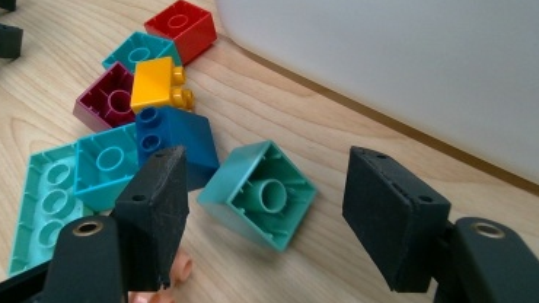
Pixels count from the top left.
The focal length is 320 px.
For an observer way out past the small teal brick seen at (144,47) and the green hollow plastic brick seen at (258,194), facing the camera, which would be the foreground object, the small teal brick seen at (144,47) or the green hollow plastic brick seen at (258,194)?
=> the small teal brick
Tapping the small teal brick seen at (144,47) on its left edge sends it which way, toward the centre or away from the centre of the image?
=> toward the centre
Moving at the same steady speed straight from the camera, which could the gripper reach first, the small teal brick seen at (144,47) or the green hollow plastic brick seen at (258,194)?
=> the green hollow plastic brick
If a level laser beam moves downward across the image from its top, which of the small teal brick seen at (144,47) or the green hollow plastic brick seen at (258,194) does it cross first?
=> the small teal brick
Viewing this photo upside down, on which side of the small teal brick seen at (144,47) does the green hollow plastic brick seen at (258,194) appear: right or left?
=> left
